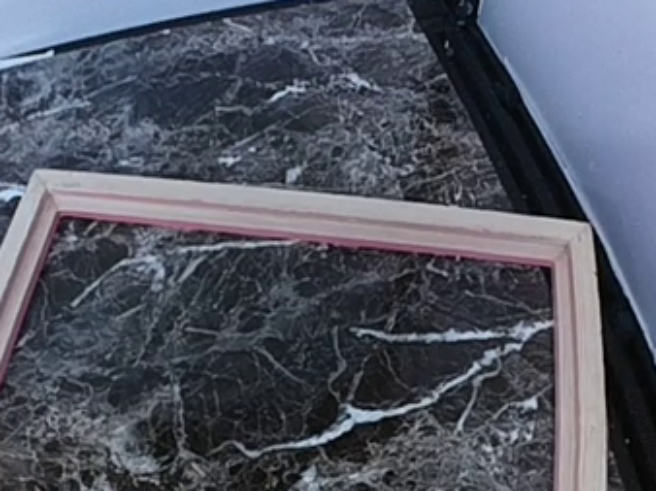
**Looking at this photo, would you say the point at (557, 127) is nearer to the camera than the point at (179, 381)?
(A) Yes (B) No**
B

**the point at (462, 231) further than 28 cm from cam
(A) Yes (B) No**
A

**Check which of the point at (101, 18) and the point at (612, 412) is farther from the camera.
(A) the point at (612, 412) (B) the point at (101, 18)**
B

